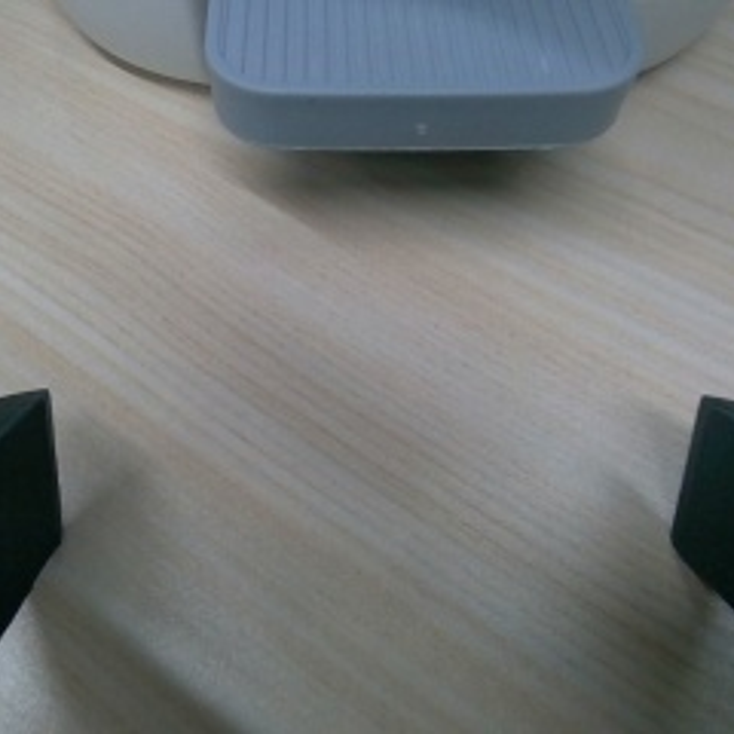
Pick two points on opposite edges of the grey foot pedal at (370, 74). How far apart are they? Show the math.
Physical size ≈ 6.2 cm
Edges: (212, 74), (634, 74)
Apparent size = 634 - 212 = 422 px
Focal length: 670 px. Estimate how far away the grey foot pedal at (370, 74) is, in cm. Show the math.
Depth = focal length · physical size / apparent size = 670 · 6.2 / 422 = 9.8 cm
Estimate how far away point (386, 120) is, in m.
0.099
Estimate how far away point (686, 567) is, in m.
0.096
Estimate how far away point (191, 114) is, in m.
0.138
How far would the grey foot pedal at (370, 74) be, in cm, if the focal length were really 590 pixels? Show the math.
Depth = focal length · physical size / apparent size = 590 · 6.2 / 422 = 8.7 cm
